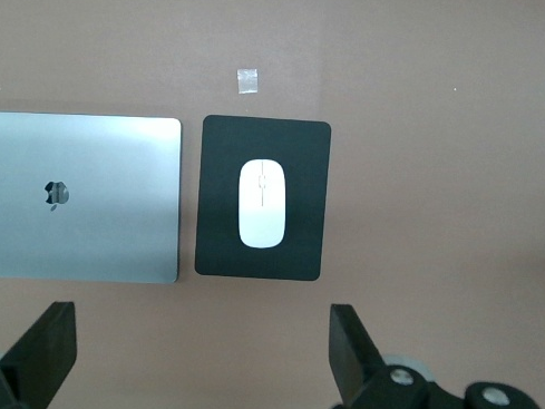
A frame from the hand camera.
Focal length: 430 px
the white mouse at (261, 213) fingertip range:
15 in
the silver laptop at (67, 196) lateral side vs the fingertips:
left
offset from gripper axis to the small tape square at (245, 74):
right by 1 in, then up by 5 in
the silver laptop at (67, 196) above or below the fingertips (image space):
above
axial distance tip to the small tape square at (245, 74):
15 in
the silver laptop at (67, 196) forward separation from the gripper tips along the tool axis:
15 in
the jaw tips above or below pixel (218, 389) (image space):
above
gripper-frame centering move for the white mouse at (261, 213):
right by 2 in, then down by 2 in
